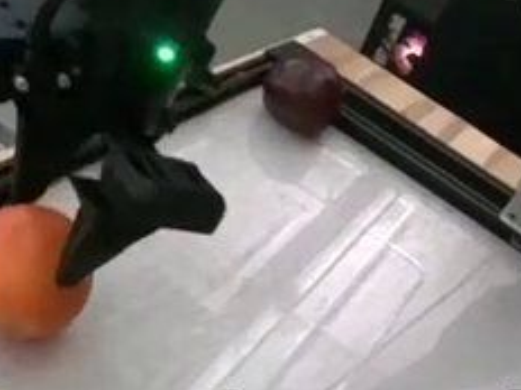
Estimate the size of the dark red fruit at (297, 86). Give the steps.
True size ≈ 7.5 cm
Endpoints: (276, 64), (331, 120)
Size in pixels = √((331 − 276)² + (120 − 64)²) = 78 px
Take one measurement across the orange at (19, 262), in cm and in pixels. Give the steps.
True size ≈ 7.4 cm
Endpoints: (0, 208), (47, 337)
Size in pixels = √((47 − 0)² + (337 − 208)²) = 137 px
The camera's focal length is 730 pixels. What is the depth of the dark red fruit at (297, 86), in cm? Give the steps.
Distance from the camera = focal length × true size / size in pixels = 730 × 7.5 / 78 = 70.2 cm
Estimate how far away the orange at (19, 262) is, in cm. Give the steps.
Distance from the camera = focal length × true size / size in pixels = 730 × 7.4 / 137 = 39.4 cm
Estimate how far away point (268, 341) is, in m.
0.504
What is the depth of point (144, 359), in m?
0.454
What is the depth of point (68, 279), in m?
0.387
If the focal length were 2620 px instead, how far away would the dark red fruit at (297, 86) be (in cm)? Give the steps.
Distance from the camera = focal length × true size / size in pixels = 2620 × 7.5 / 78 = 251.9 cm
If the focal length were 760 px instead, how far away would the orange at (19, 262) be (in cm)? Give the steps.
Distance from the camera = focal length × true size / size in pixels = 760 × 7.4 / 137 = 41.1 cm
